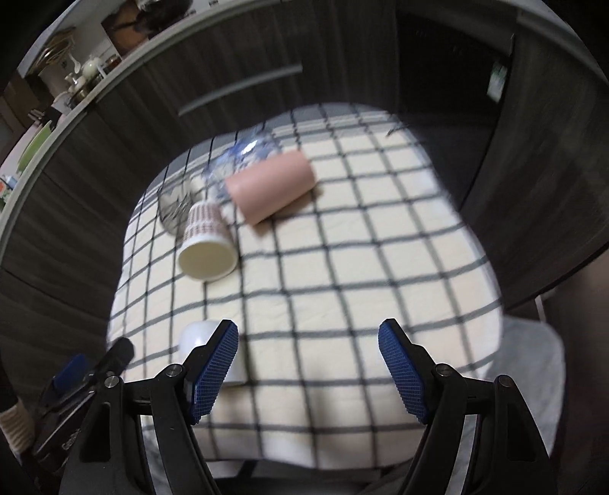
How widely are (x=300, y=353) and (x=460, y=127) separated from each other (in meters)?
0.696

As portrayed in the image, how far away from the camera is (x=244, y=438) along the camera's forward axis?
0.198 m

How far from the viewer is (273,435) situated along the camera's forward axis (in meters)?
0.196

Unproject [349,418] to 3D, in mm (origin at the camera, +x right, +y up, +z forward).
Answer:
(41, -154, 191)

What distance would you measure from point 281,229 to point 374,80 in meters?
0.935

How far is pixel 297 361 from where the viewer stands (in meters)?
0.227

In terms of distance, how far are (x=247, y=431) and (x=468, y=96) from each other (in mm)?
798

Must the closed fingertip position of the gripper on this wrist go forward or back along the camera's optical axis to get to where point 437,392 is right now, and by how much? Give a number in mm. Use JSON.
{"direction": "back", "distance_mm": 69}

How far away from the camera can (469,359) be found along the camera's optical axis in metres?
0.186

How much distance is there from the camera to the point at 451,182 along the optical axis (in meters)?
0.638

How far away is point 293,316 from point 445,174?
0.739 m

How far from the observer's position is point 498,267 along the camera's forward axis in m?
0.465

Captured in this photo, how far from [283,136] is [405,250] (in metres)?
0.303

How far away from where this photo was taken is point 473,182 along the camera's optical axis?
503 mm

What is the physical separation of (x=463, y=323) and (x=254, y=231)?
283mm

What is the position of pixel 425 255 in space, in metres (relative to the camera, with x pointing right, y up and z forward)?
(0.136, 0.008, 0.245)

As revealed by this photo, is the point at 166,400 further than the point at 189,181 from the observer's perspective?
No

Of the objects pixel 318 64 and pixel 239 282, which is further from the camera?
pixel 318 64

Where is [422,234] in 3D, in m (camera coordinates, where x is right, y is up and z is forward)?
(0.138, 0.034, 0.256)

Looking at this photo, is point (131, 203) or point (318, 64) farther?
point (131, 203)

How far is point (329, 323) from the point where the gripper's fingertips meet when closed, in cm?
11.5

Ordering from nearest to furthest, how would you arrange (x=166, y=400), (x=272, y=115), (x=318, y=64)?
(x=166, y=400) → (x=318, y=64) → (x=272, y=115)

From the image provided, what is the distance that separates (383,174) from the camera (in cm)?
30.5

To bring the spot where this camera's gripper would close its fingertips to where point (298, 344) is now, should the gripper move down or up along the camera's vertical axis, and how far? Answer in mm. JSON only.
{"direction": "down", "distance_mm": 50}

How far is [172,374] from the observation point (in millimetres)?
67

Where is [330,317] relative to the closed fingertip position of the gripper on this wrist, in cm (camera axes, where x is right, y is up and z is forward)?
(2.2, -2.2, 11.2)

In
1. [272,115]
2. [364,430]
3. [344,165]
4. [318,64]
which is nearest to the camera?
[364,430]
